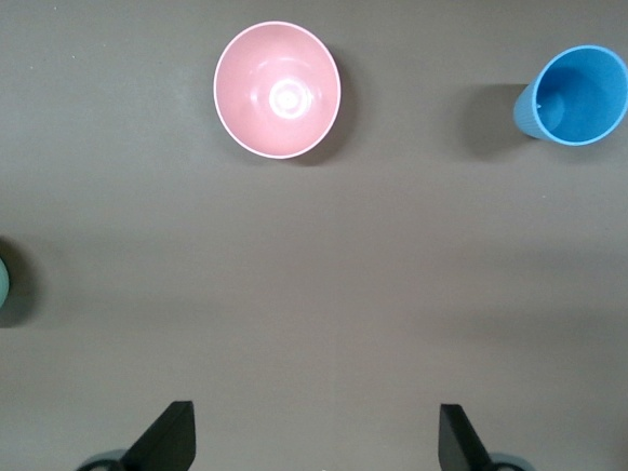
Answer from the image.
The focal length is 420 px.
Operator: Which way should the end effector shift to line up with the pink bowl seen at (x=277, y=85), left or right?
Robot: left
Operator: gripper pushed 250 mm where it points... still short of the pink bowl seen at (x=277, y=85)? Answer yes or no.
Robot: yes
Operator: 700 mm forward along the gripper axis — would that still leave it short of the blue cup seen at (x=575, y=102)? Answer yes or no.
Robot: no
Operator: Report the horizontal and vertical correction that brings the gripper in line with the blue cup seen at (x=575, y=102). Give it in millimeters.
Robot: 251 to the right, 193 up
